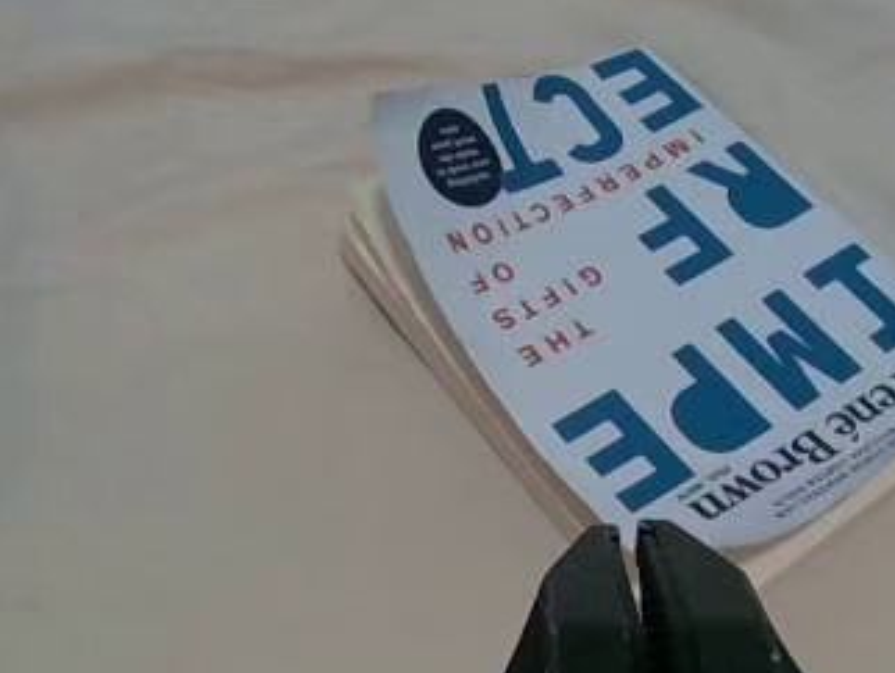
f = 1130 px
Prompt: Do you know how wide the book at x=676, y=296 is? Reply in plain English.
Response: The true width of the book at x=676, y=296 is 19.6 centimetres.

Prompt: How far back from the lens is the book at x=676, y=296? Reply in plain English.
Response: The camera sees the book at x=676, y=296 at a depth of 36.6 centimetres.

